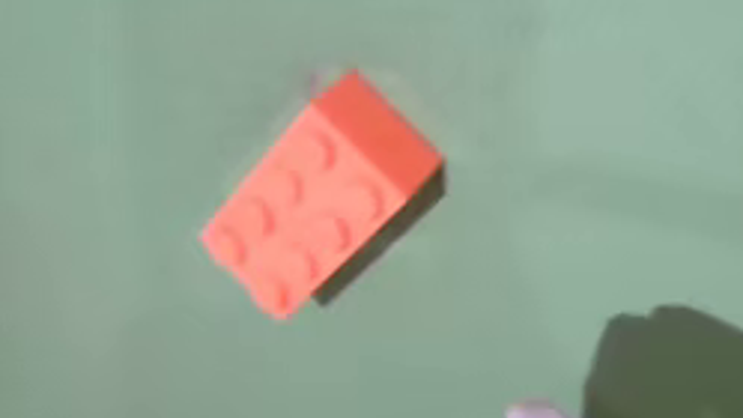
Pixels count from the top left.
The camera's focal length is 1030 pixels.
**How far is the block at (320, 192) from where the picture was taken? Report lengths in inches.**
5.4 in.

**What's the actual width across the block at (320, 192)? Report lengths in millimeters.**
17 mm.

